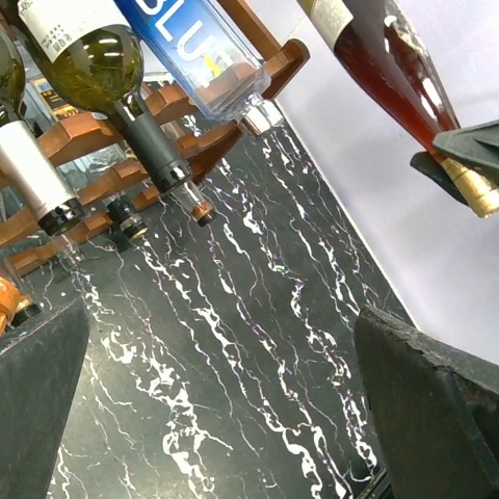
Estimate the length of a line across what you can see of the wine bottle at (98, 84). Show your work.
Physical size ≈ 6.2 cm
Opposite edges: (72, 103), (141, 55)
Size in the image = √((141 − 72)² + (103 − 55)²) = 84 px
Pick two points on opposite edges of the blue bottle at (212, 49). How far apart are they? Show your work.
Physical size ≈ 6.0 cm
Opposite edges: (175, 80), (234, 32)
Size in the image = √((234 − 175)² + (80 − 32)²) = 76 px
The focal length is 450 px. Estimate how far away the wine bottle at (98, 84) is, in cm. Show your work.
Depth = focal length × physical size ÷ size in the image = 450 × 6.2 ÷ 84 = 33.2 cm
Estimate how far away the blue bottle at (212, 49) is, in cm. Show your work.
Depth = focal length × physical size ÷ size in the image = 450 × 6.0 ÷ 76 = 35.5 cm
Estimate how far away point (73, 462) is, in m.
0.450
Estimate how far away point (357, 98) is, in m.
0.844
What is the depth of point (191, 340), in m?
0.579
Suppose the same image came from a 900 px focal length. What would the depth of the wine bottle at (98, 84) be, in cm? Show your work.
Depth = focal length × physical size ÷ size in the image = 900 × 6.2 ÷ 84 = 66.4 cm
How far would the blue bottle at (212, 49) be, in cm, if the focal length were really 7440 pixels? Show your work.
Depth = focal length × physical size ÷ size in the image = 7440 × 6.0 ÷ 76 = 587.4 cm
